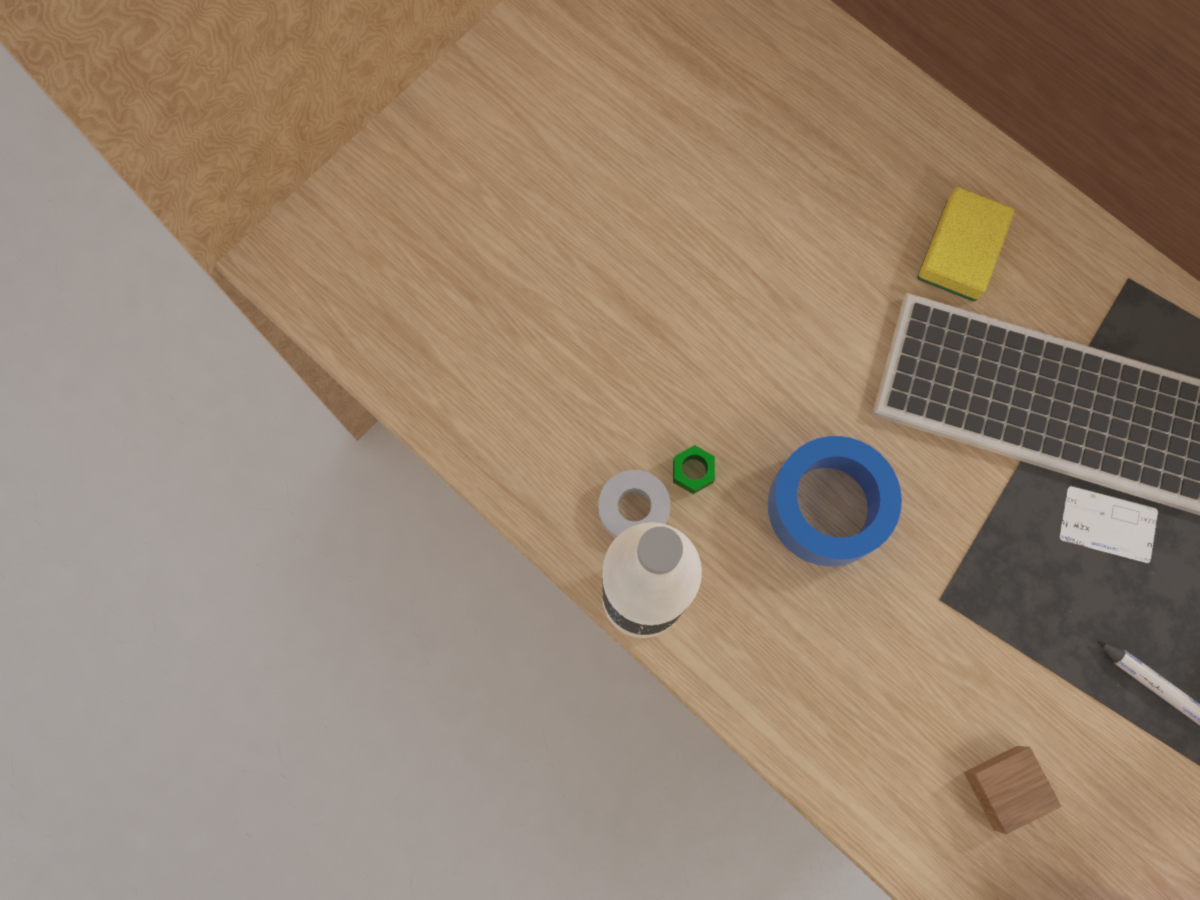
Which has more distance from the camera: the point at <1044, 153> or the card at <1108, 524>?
the point at <1044, 153>
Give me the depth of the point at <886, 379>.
40.5 in
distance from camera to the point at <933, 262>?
41.1 in
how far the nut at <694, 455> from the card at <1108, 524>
15.7 in
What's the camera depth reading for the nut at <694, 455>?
39.7 in
